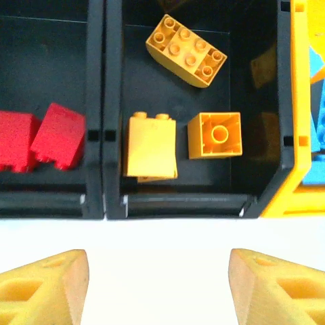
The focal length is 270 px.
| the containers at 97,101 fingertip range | 10.1 cm. |
